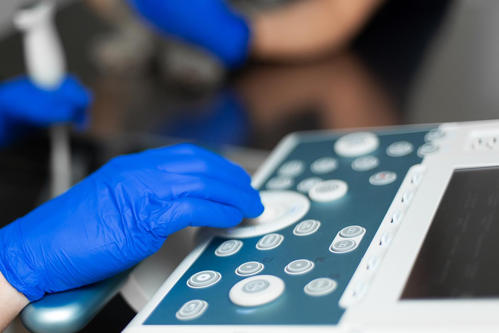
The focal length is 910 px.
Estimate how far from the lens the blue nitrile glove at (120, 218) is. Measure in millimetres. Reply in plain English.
In this image, the depth of the blue nitrile glove at (120, 218) is roughly 633 millimetres.
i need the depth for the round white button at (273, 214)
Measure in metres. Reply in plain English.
The round white button at (273, 214) sits 0.66 metres from the camera.
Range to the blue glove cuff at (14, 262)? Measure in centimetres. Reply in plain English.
Along the camera's viewing axis, the blue glove cuff at (14, 262) is 64 centimetres out.
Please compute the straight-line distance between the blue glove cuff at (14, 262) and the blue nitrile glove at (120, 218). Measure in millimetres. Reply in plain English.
The vector from the blue glove cuff at (14, 262) to the blue nitrile glove at (120, 218) has a length of 82 millimetres.
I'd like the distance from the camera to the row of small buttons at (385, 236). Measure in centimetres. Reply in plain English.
The distance between the lens and the row of small buttons at (385, 236) is 58 centimetres.
